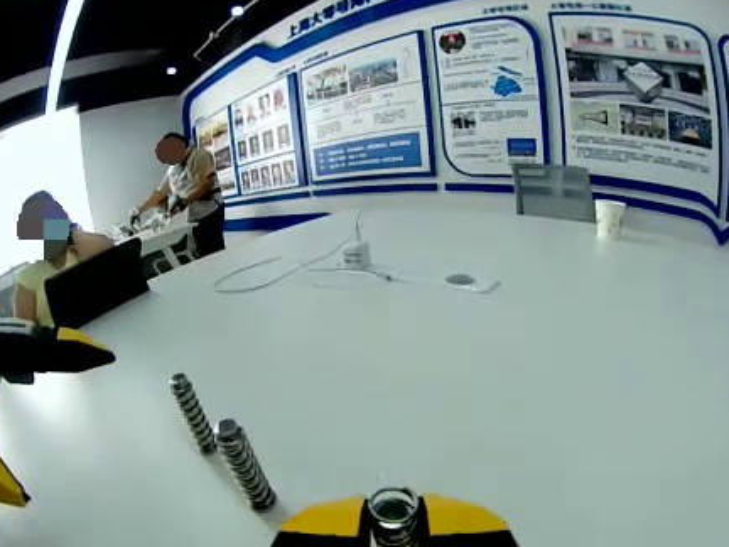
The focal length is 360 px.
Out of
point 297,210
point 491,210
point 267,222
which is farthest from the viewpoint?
point 267,222

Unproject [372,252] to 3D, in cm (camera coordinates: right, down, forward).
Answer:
(1.4, -3.9, 65.0)

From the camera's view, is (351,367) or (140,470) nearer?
(140,470)

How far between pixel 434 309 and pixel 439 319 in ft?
0.091

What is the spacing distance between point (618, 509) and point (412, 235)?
26.64 inches

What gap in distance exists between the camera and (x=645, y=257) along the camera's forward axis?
1.693 feet

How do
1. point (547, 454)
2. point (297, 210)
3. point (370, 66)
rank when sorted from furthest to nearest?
point (297, 210) → point (370, 66) → point (547, 454)

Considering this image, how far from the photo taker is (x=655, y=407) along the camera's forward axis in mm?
174

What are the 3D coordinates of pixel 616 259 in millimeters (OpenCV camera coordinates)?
(432, -42, 504)

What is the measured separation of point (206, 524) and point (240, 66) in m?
4.033

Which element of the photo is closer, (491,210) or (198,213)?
(491,210)

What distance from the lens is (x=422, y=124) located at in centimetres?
225.0

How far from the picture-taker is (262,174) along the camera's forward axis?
3.469 meters

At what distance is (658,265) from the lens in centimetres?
46.5

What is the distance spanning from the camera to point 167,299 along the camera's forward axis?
1.859 ft

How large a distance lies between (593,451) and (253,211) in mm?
3950

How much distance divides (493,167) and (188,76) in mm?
4182

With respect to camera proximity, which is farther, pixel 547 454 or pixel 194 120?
pixel 194 120

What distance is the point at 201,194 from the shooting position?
7.464ft

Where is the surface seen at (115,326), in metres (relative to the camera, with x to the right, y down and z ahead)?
(-0.414, 0.068, 0.479)

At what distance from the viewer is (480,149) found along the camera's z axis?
206.4 centimetres

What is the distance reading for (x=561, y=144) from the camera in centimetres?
173.0

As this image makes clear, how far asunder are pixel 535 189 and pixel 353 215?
1037 mm
